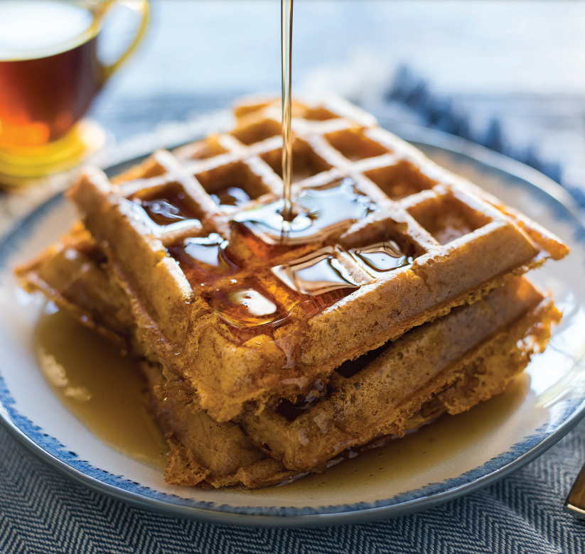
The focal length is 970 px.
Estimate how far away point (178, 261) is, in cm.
26.8
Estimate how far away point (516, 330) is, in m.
0.273
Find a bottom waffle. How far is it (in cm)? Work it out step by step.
Location: (334, 403)
Opposite edges: (23, 280), (522, 369)
Size in pixels = √((522 - 23)² + (369 - 280)²) = 507 px
Actual size ≈ 13.5 cm
Distance from the camera = focal length · actual size / size in pixels = 970 · 13.5 / 507 = 25.8 cm
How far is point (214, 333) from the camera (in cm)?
24.3
